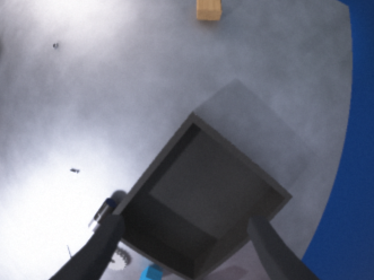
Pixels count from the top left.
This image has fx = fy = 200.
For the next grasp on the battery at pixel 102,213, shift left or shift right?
left
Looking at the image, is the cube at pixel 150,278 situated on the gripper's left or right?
left
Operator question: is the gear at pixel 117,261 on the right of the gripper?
nope
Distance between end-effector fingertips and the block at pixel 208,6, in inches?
around 9.4 in
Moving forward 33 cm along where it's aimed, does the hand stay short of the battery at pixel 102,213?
nope
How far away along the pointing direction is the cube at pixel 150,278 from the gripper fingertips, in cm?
around 13.0 cm
